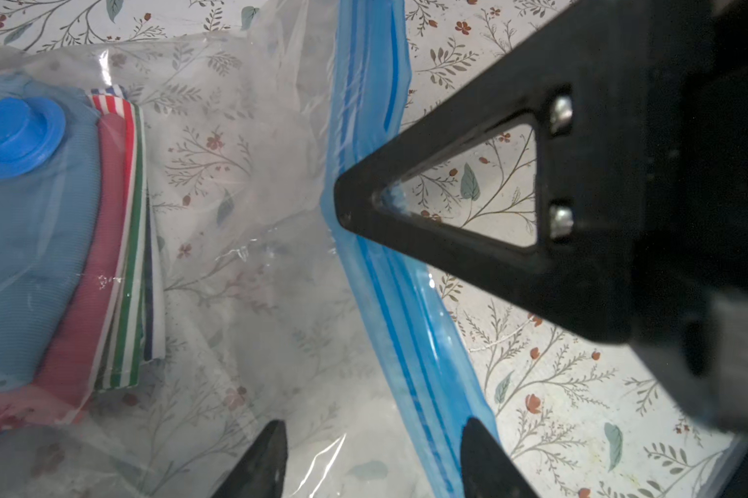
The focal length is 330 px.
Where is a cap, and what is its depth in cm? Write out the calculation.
Location: (14, 137)
Endpoints: (15, 98), (15, 176)
Apparent size = 176 - 98 = 78 px
True size: about 4.1 cm
Distance = focal length * true size / apparent size = 330 * 4.1 / 78 = 17.3 cm
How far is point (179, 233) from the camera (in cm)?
23.8
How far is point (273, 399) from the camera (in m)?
0.211
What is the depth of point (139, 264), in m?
0.210
